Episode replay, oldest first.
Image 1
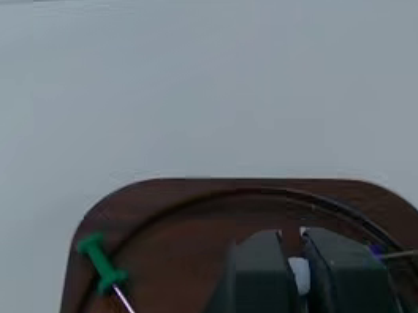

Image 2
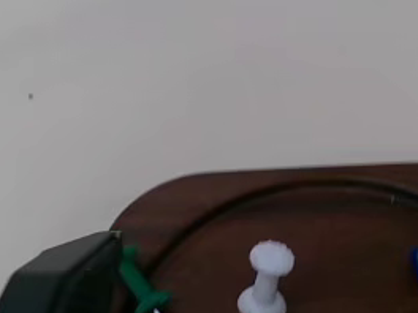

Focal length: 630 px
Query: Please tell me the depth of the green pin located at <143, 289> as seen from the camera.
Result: 14.6 cm
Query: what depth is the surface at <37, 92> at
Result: 19.7 cm
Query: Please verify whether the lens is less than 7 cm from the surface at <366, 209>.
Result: Nope
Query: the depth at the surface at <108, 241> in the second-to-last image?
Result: 16.2 cm
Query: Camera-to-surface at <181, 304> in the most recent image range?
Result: 14.8 cm
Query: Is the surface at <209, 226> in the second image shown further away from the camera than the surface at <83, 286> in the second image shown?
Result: Yep
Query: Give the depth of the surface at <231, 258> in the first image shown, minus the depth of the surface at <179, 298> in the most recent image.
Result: -6.5 cm
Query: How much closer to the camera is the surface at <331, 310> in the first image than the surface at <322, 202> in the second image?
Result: 9.4 cm
